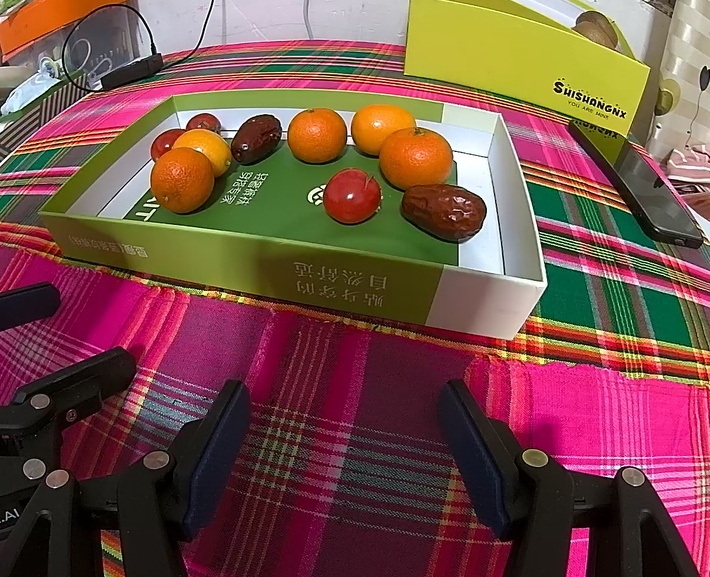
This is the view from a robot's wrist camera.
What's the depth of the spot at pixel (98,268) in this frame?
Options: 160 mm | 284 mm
160 mm
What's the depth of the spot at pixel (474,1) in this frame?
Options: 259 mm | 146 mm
259 mm
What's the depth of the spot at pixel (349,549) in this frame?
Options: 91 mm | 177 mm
91 mm
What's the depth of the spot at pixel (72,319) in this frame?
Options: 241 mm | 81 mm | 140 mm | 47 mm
140 mm
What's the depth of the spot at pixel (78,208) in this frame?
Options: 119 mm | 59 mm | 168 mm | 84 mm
168 mm
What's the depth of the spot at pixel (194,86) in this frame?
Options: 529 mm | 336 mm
336 mm
